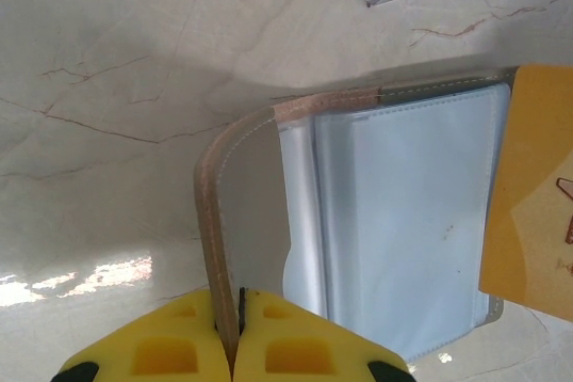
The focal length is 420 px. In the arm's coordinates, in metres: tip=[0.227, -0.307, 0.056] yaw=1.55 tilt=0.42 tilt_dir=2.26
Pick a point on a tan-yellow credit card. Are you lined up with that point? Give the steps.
Tan-yellow credit card: at (533, 199)
Going straight down, the gripper lands at: (190, 251)
Gap right in the picture ≈ 0.112 m
Gap up in the picture ≈ 0.012 m
Picture right, in the arm's axes = (cos(yaw), sin(yaw)) = (cos(1.55), sin(1.55)) = (0.021, 1.000)
Picture up, in the arm's axes = (-sin(yaw), cos(yaw)) = (-1.000, 0.021)
Move = gap right × picture right + gap up × picture up = 0.112 × (0.021, 1.000) + 0.012 × (-1.000, 0.021) = (-0.010, 0.112) m
New position = tip + move = (0.227, -0.307) + (-0.010, 0.112) = (0.217, -0.195) m
Length of the move = √((-0.010)² + 0.112²) = 0.112 m
Lined up (within 0.02 m)? 0.112 ≥ 0.02, so no
